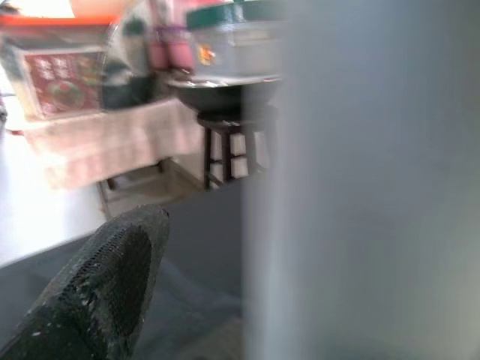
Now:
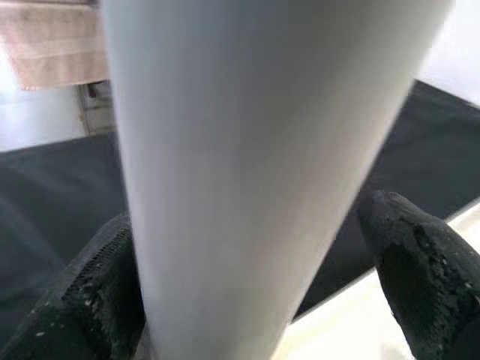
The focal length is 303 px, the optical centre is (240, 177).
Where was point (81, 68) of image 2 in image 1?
[100, 165]
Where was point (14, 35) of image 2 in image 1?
[42, 148]
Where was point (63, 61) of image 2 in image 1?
[84, 163]
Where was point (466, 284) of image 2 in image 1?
moved
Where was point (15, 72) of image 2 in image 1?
[43, 180]
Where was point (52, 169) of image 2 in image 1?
hidden
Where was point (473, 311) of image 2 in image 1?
moved
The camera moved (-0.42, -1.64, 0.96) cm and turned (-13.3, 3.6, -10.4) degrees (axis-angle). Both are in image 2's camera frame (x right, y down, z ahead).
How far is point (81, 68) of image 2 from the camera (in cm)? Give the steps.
Match in image 1: (100, 165)
Lens distortion: small
With the camera's turn undone = (100, 165) rotated by (13.3, -3.6, 10.4) degrees = (80, 62)
Disparity in y = 62 − 68 = -6 px, too small to triangulate
Depth ≈ 89.9 cm
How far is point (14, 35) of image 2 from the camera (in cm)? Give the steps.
Match in image 1: (42, 148)
Lens distortion: small
With the camera's turn undone = (42, 148) rotated by (13.3, -3.6, 10.4) degrees = (15, 29)
Disparity in y = 29 − 35 = -6 px, too small to triangulate
Depth ≈ 75.5 cm
